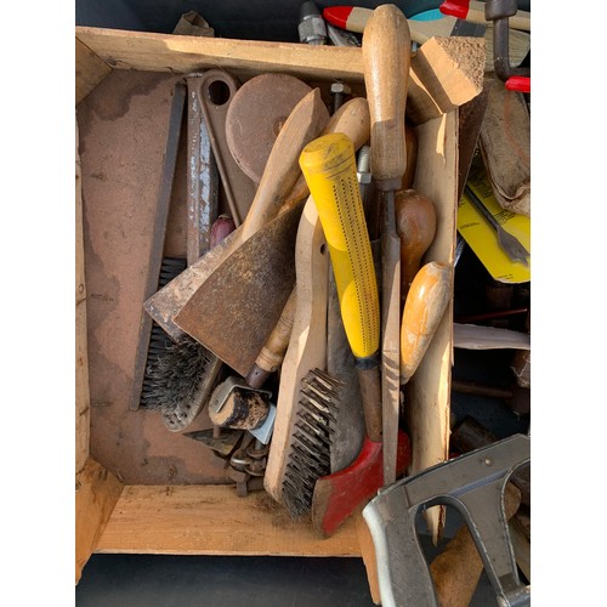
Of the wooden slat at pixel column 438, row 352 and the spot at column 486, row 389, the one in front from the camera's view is the wooden slat at pixel column 438, row 352.
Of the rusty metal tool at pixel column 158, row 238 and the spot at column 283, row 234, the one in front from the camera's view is the spot at column 283, row 234.
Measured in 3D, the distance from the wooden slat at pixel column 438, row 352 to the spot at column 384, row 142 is 17 cm.
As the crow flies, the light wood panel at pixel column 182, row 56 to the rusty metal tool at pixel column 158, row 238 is 16 cm.
